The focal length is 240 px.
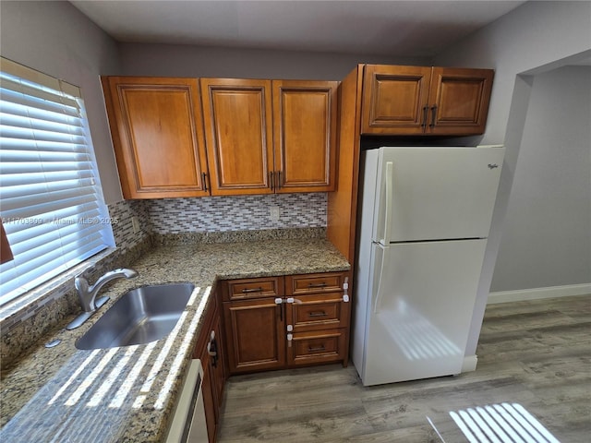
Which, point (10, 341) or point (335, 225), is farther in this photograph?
point (335, 225)

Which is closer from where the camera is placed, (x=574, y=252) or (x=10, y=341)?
(x=10, y=341)

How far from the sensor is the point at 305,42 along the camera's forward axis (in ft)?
5.54

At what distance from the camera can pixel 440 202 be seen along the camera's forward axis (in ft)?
4.54

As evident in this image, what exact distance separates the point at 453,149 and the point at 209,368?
179 cm

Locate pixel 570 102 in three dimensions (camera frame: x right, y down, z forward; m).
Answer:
(2.56, -1.11, 2.20)

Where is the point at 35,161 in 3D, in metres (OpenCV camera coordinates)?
(-1.15, -0.27, 1.04)

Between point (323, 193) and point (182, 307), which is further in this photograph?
point (323, 193)

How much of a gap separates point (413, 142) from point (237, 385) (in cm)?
238

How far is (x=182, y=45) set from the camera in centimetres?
171

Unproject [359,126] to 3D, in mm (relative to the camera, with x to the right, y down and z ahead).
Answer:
(390, -576, 1432)

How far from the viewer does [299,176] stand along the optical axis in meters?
1.73

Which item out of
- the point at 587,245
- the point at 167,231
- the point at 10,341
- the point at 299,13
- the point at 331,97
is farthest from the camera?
the point at 587,245

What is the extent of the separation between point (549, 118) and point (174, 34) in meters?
3.28

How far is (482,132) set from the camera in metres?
1.54

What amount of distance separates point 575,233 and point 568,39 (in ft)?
8.20

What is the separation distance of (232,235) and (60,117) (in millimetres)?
1259

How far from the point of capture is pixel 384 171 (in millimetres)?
1299

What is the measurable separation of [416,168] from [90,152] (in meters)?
1.87

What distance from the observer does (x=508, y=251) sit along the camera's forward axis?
8.36 ft

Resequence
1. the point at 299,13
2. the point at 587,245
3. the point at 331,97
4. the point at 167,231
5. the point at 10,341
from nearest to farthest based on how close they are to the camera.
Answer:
the point at 10,341 < the point at 299,13 < the point at 331,97 < the point at 167,231 < the point at 587,245

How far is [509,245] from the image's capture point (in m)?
2.53

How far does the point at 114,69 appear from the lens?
1.59 metres
